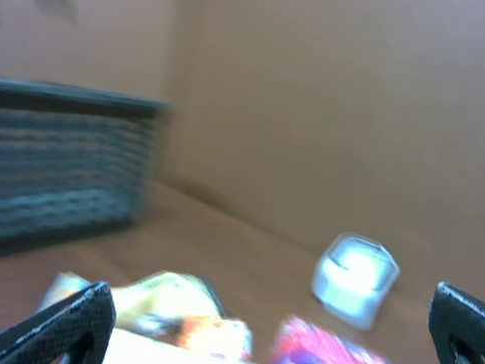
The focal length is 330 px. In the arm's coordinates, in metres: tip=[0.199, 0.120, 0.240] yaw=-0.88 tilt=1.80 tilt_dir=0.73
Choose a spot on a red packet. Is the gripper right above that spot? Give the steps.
Red packet: at (307, 345)
Going straight down, the gripper lands: below the image
Error right in the image ~ 0.076 m
Error up in the image ~ 0.222 m
Image right, in the arm's axes = (cos(yaw), sin(yaw)) = (cos(-0.88), sin(-0.88)) = (0.637, -0.771)
Image up, in the arm's axes = (-sin(yaw), cos(yaw)) = (0.771, 0.637)
Move = error right * image right + error up * image up = 0.076 * (0.637, -0.771) + 0.222 * (0.771, 0.637) = (0.220, 0.083) m
Goal = tip + move = (0.199, 0.120) + (0.220, 0.083) = (0.419, 0.203) m
Length of the move = sqrt(0.220**2 + 0.083**2) = 0.235 m
Lined up (within 0.02 m)? 0.235 >= 0.02, so no
